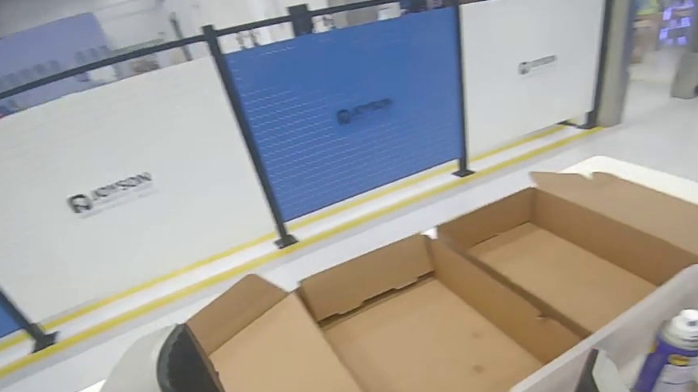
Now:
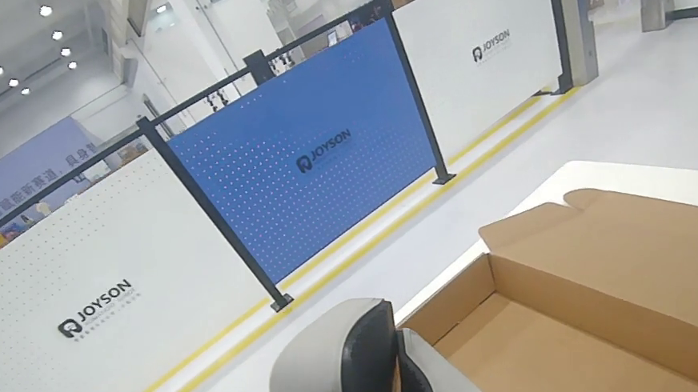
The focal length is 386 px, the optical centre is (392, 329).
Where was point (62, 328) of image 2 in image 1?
[72, 201]
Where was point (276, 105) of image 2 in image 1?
[331, 55]
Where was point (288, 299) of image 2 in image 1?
[293, 240]
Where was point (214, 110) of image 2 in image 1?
[275, 41]
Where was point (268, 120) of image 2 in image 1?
[322, 66]
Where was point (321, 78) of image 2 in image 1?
[381, 43]
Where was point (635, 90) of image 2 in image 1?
[649, 142]
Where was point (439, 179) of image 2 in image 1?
[458, 171]
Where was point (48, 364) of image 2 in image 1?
[46, 233]
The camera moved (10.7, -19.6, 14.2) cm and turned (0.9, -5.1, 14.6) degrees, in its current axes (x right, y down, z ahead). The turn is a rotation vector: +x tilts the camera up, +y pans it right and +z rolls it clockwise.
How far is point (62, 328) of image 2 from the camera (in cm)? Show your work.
Match in image 1: (72, 201)
Lens distortion: too large to triangulate
Estimated depth ~ 185.5 cm
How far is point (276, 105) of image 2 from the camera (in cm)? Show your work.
Match in image 1: (331, 55)
Lens distortion: too large to triangulate
Estimated depth ~ 200.6 cm
